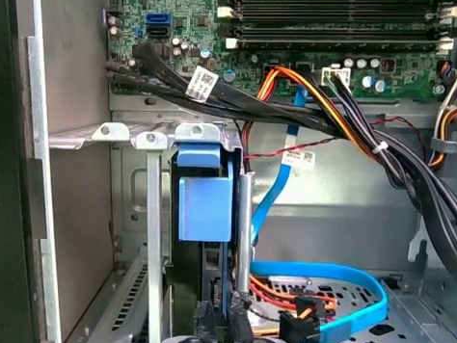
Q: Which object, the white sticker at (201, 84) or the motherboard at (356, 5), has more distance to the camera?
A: The more distant is the motherboard.
